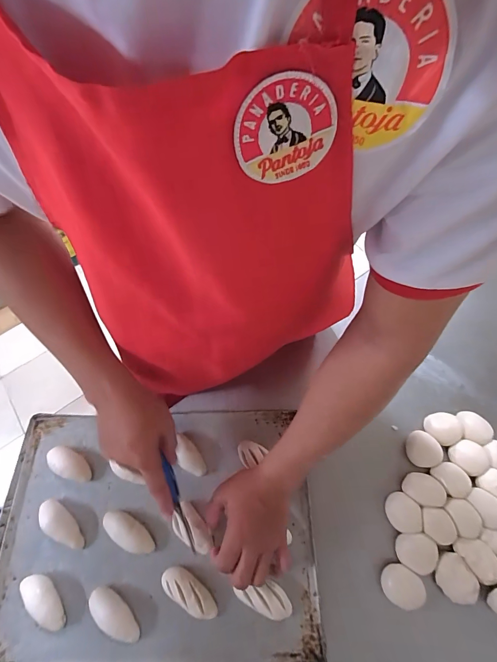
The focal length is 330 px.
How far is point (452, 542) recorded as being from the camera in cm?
47.0

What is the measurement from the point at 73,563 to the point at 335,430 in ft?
1.395

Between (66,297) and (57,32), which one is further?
(66,297)

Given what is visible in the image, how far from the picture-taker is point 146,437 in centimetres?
39.3

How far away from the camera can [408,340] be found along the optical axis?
28.4 centimetres

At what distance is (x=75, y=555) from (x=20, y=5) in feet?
1.942

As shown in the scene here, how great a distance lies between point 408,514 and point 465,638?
6.41 inches

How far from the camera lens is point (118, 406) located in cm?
39.9

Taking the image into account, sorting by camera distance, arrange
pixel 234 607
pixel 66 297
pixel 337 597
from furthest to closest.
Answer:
pixel 337 597 → pixel 234 607 → pixel 66 297

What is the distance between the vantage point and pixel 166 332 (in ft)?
1.125

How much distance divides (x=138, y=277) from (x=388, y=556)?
1.744 ft

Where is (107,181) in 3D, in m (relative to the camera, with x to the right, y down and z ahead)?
(-0.084, -0.089, 0.198)

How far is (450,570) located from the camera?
1.525 feet

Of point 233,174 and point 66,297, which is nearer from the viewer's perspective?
point 233,174

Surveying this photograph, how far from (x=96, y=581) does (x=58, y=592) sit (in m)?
0.054

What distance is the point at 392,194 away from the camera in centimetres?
20.4

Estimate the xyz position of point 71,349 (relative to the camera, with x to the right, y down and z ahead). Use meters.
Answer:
(-0.210, 0.022, 0.394)

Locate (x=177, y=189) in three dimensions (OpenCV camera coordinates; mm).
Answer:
(-35, -70, 164)

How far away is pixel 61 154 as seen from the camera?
19.0cm

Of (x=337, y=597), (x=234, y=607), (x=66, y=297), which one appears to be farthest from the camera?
(x=337, y=597)

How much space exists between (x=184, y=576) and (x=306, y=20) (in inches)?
22.61

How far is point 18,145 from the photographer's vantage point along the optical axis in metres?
0.198

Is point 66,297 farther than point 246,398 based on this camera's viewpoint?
No
